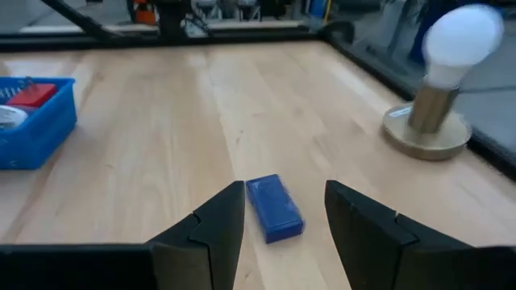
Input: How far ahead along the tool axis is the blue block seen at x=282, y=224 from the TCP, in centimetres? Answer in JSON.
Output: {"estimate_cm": 7.9}
